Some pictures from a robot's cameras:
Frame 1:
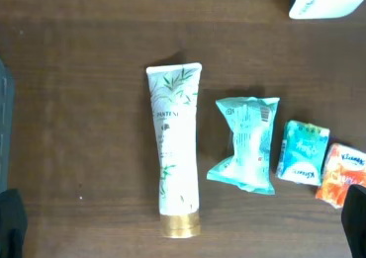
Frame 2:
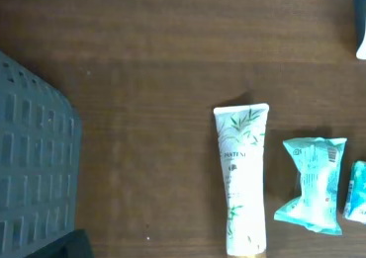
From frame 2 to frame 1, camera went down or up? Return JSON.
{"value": "down"}
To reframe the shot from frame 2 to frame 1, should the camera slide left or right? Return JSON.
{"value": "right"}
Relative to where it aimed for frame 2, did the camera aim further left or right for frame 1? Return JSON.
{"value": "right"}
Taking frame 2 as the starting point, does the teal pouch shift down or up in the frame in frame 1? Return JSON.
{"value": "up"}
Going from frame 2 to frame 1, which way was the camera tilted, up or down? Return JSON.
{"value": "down"}
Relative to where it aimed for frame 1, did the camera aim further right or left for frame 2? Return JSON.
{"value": "left"}
